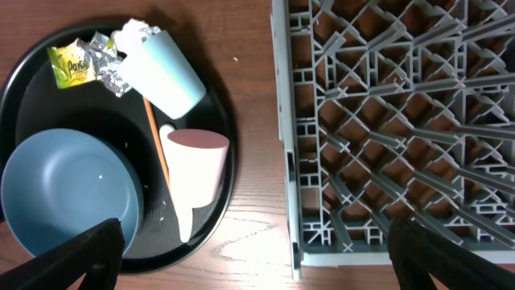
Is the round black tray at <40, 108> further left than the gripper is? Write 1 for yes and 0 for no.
1
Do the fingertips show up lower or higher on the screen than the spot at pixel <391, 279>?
Higher
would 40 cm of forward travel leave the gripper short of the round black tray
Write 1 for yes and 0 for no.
0
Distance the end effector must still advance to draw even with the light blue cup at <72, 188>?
Around 25.8 cm
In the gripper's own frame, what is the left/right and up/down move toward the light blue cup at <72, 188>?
28.1 cm left and 15.5 cm down
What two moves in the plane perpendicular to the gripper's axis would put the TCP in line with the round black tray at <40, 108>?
32.0 cm left and 4.0 cm down
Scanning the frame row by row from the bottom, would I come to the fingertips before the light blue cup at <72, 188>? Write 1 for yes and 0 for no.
1
